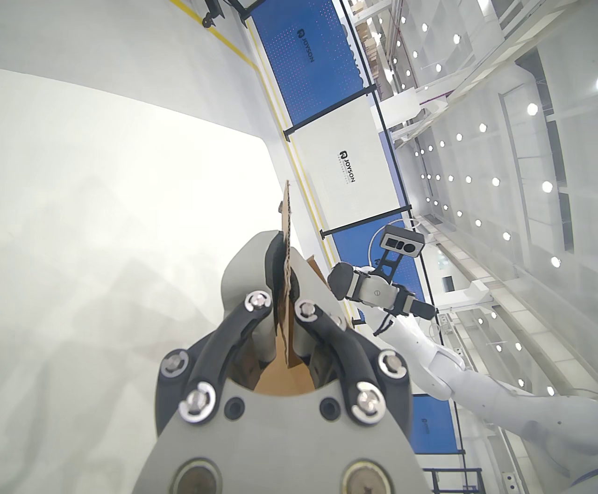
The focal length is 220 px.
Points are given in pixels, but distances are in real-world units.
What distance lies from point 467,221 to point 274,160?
6034 millimetres

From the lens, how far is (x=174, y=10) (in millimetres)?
1404

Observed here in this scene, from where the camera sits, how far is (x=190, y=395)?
0.06m

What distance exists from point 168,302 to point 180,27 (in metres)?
2.06

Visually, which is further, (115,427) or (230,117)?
(230,117)

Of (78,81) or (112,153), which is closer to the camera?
(112,153)

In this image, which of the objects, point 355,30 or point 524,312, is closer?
point 355,30

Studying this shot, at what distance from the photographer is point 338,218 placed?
9.876 feet

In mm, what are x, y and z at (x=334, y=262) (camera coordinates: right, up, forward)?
(705, -168, 3269)

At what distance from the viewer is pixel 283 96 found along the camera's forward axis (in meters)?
2.77

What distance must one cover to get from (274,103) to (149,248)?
10.438ft

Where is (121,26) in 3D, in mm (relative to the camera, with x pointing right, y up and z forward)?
(-811, 1108, 981)

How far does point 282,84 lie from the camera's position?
2724mm

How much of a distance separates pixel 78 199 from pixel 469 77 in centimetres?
583.2

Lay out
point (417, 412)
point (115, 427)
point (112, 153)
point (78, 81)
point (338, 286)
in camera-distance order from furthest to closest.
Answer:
point (417, 412)
point (78, 81)
point (338, 286)
point (112, 153)
point (115, 427)

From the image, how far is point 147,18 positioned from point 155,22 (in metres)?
0.06

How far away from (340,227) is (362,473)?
3.08 m

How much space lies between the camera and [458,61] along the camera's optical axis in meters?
3.98

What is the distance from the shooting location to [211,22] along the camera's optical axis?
5.568 ft

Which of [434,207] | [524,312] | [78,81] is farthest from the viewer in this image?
[434,207]

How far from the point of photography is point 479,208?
5.25 meters

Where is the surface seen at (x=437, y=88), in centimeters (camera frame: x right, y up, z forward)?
(300.6, 323.5, 419.6)

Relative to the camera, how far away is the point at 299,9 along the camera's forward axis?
7.805ft
